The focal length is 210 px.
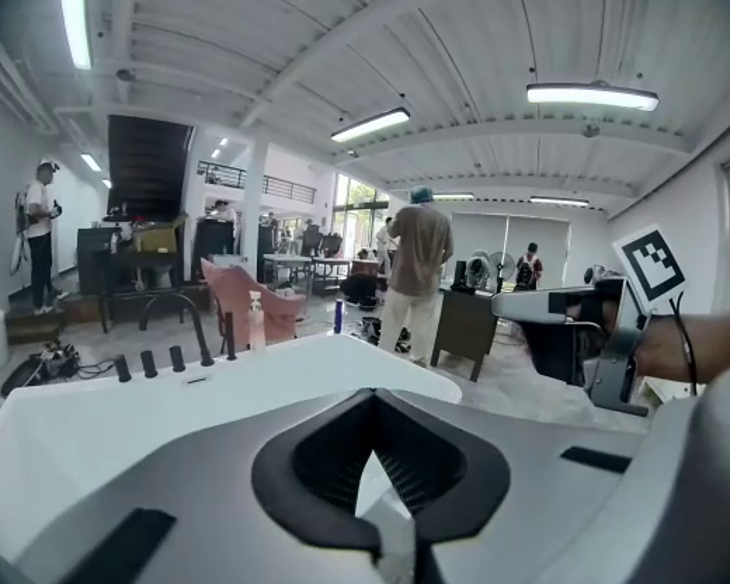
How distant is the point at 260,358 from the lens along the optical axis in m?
0.82

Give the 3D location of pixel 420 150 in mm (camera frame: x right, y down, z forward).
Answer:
(987, -2515, 3253)

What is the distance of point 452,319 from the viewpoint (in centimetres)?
182.9

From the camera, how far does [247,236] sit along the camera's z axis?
116.42 inches

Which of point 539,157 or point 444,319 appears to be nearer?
point 444,319

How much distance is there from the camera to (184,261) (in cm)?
252.6

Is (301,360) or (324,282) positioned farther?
(324,282)

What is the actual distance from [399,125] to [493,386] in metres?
3.49

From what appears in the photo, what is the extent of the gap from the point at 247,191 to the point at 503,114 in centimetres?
370.4

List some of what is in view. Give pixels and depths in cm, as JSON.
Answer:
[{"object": "pink bottle", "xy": [254, 319], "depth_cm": 78.8}]

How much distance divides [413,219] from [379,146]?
2455mm

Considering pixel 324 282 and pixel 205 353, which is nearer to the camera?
pixel 205 353

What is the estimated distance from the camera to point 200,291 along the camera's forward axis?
2.67 metres

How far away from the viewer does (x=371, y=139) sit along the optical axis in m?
3.07

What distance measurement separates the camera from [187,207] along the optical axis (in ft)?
8.26

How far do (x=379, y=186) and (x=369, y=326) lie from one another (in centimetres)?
389.7

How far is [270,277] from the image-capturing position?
3.64m

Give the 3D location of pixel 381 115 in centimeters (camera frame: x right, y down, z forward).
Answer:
(17.8, -201.4, 197.0)
